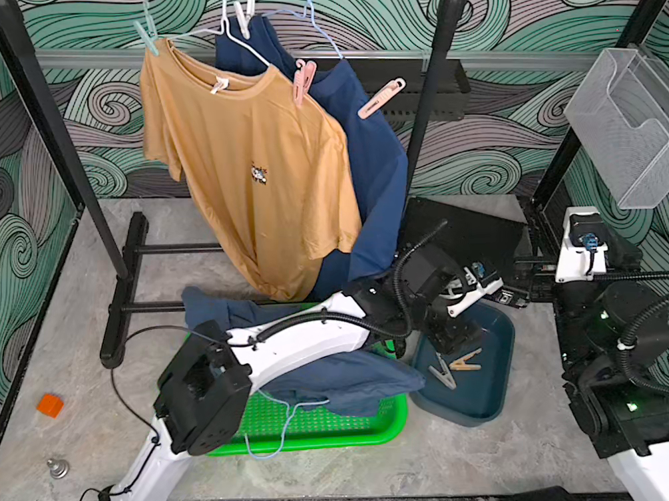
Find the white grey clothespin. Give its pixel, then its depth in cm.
(445, 374), 91.8 cm
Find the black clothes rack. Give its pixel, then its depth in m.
(122, 307), 0.988 m
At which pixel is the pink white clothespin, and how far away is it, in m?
(375, 102), 0.597 m
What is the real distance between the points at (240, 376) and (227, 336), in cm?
5.1
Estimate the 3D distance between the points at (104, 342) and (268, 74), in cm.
62.4
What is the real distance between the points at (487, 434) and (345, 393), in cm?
28.5
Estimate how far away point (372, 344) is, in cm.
62.8
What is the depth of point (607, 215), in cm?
102.9
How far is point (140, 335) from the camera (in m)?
0.503
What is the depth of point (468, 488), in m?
0.805
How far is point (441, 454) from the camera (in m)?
0.840
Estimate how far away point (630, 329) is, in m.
0.460
